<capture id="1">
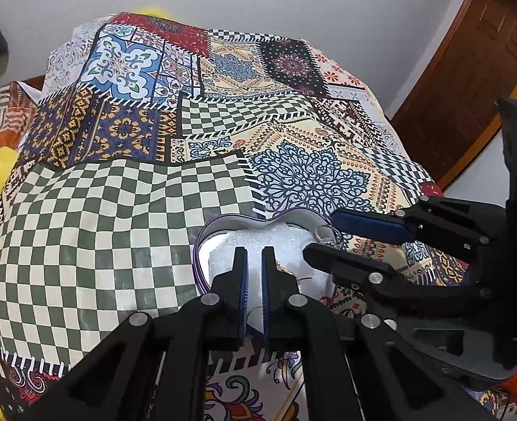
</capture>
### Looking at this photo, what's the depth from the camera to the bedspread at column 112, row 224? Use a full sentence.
The depth of the bedspread at column 112, row 224 is 153 millimetres.

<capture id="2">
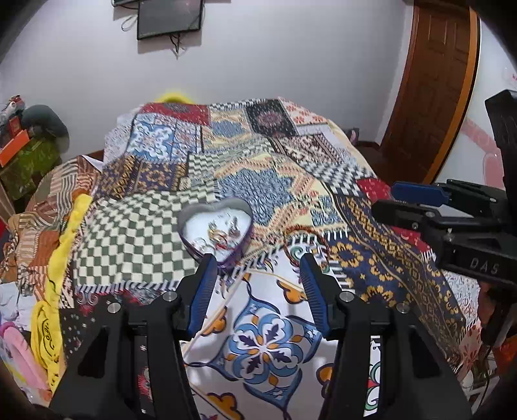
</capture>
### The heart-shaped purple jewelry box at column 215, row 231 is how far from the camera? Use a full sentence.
The photo places the heart-shaped purple jewelry box at column 215, row 231 at a depth of 246 millimetres.

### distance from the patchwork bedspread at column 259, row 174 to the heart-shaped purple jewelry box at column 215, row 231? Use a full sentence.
The distance from the patchwork bedspread at column 259, row 174 to the heart-shaped purple jewelry box at column 215, row 231 is 148 millimetres.

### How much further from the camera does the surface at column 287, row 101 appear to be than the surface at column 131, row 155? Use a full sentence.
The surface at column 287, row 101 is more remote from the camera than the surface at column 131, row 155 by 340 millimetres.

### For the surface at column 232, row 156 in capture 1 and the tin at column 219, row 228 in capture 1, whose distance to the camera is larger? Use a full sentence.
For the surface at column 232, row 156 in capture 1 versus the tin at column 219, row 228 in capture 1, the deeper object is the surface at column 232, row 156 in capture 1.

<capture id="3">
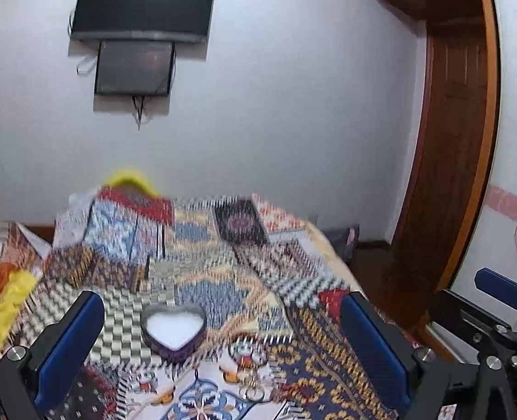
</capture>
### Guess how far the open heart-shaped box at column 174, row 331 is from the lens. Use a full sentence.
From where the picture was taken, the open heart-shaped box at column 174, row 331 is about 363 millimetres away.

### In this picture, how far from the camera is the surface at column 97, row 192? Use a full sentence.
The depth of the surface at column 97, row 192 is 736 millimetres.

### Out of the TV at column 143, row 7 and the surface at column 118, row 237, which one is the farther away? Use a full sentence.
Between the TV at column 143, row 7 and the surface at column 118, row 237, the more distant from the lens is the TV at column 143, row 7.

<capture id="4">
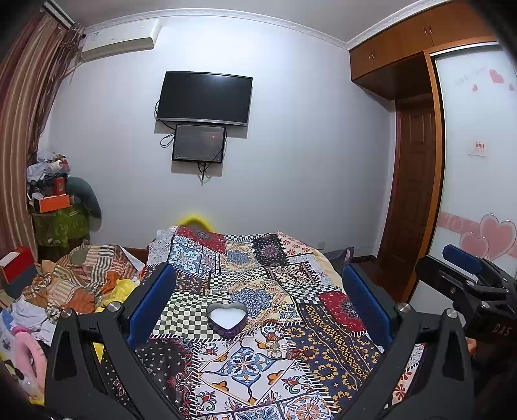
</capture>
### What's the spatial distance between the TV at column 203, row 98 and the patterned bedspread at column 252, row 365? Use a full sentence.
A string stretched from the TV at column 203, row 98 to the patterned bedspread at column 252, row 365 would measure 1591 millimetres.

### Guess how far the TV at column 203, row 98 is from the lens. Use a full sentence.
From where the picture was taken, the TV at column 203, row 98 is about 1319 millimetres away.

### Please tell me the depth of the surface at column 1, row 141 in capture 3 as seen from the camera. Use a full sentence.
The distance between the camera and the surface at column 1, row 141 in capture 3 comes out to 1037 millimetres.

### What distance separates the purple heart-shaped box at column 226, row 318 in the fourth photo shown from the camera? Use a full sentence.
Seen from the camera, the purple heart-shaped box at column 226, row 318 in the fourth photo shown lies at a depth of 416 millimetres.

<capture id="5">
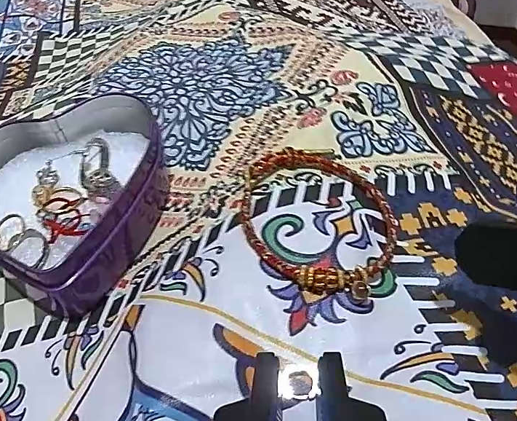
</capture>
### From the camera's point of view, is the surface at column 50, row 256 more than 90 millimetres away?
Yes

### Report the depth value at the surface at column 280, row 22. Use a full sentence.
In this image, the depth of the surface at column 280, row 22 is roughly 290 millimetres.

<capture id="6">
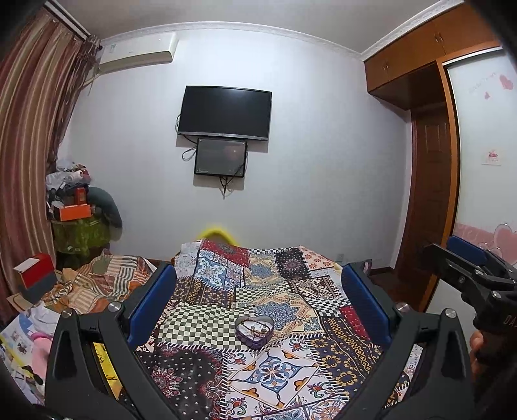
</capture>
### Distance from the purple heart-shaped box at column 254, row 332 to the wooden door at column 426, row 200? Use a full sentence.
Measured point to point, the wooden door at column 426, row 200 and the purple heart-shaped box at column 254, row 332 are 2107 millimetres apart.

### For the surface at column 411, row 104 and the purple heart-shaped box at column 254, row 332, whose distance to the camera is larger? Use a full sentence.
Of the surface at column 411, row 104 and the purple heart-shaped box at column 254, row 332, the one sitting further away is the surface at column 411, row 104.

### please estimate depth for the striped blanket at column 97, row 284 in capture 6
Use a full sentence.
The depth of the striped blanket at column 97, row 284 in capture 6 is 699 millimetres.

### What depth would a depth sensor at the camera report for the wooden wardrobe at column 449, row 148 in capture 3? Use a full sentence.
The depth of the wooden wardrobe at column 449, row 148 in capture 3 is 1654 millimetres.

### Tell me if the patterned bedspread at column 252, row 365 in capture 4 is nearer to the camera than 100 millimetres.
No

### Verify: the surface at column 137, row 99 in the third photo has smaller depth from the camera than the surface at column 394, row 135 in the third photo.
Yes

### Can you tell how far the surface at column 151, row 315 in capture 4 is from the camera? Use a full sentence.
The distance from the camera to the surface at column 151, row 315 in capture 4 is 77 millimetres.

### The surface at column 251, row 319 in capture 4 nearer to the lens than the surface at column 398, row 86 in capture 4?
Yes

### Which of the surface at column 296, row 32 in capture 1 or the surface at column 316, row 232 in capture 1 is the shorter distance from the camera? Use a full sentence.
Looking at the surface at column 296, row 32 in capture 1 and the surface at column 316, row 232 in capture 1, what sits nearer the lens is the surface at column 316, row 232 in capture 1.

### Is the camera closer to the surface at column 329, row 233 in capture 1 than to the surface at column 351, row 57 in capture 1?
Yes

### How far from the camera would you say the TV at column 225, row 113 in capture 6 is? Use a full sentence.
The TV at column 225, row 113 in capture 6 is at a depth of 1423 millimetres.

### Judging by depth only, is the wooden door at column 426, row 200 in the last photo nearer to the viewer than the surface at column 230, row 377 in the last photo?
No

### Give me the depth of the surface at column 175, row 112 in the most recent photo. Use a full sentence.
In camera coordinates, the surface at column 175, row 112 in the most recent photo has a depth of 1420 millimetres.

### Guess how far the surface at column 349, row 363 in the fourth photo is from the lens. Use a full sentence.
The surface at column 349, row 363 in the fourth photo is at a depth of 252 millimetres.

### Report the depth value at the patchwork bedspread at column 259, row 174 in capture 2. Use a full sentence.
From the lens, the patchwork bedspread at column 259, row 174 in capture 2 is about 352 millimetres away.

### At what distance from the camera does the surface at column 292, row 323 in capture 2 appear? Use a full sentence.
From where the picture was taken, the surface at column 292, row 323 in capture 2 is about 158 millimetres away.

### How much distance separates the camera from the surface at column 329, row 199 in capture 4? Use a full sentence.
In camera coordinates, the surface at column 329, row 199 in capture 4 has a depth of 1837 millimetres.

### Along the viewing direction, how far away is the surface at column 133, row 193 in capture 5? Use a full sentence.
Measured from the camera, the surface at column 133, row 193 in capture 5 is 175 millimetres away.

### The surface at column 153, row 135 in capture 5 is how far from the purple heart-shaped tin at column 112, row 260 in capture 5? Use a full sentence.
The purple heart-shaped tin at column 112, row 260 in capture 5 and the surface at column 153, row 135 in capture 5 sit about 56 millimetres from each other.

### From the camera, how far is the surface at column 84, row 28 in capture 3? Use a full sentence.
The photo places the surface at column 84, row 28 in capture 3 at a depth of 987 millimetres.

